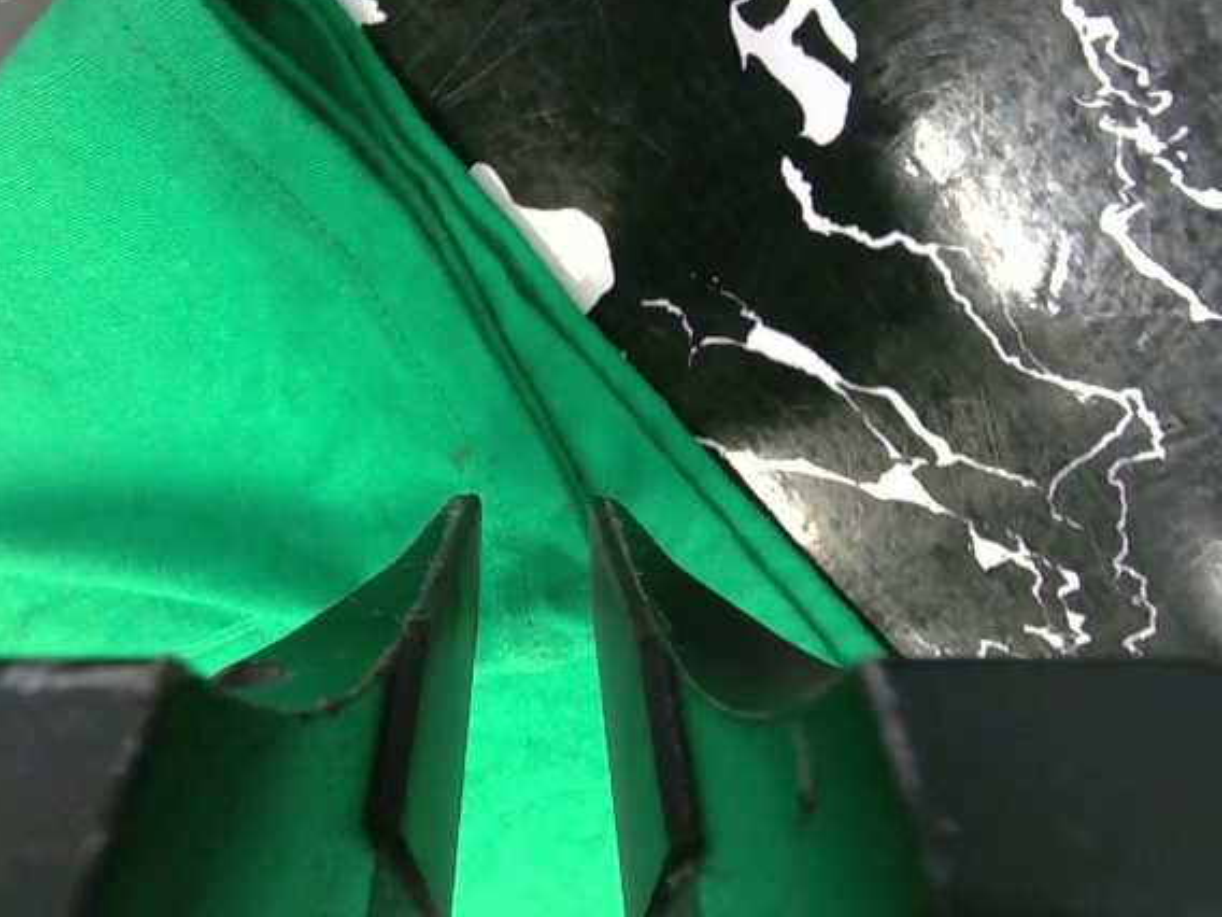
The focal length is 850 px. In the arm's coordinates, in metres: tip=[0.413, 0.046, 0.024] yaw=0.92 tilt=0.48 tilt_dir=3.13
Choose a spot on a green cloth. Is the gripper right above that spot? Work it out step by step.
Green cloth: at (196, 323)
Going straight down, the gripper lands at: (550, 485)
Gap right in the image: about -0.073 m
Gap up in the image: about 0.025 m
Image right, in the arm's axes = (cos(yaw), sin(yaw)) = (cos(0.92), sin(0.92)) = (0.606, 0.796)
Image up, in the arm's axes = (-sin(yaw), cos(yaw)) = (-0.796, 0.606)
Move = gap right * image right + gap up * image up = -0.073 * (0.606, 0.796) + 0.025 * (-0.796, 0.606) = (-0.064, -0.043) m
New position = tip + move = (0.413, 0.046) + (-0.064, -0.043) = (0.349, 0.003) m
Length of the move = sqrt((-0.064)^2 + (-0.043)^2) = 0.077 m
Lined up (within 0.02 m)? 0.077 >= 0.02, so no
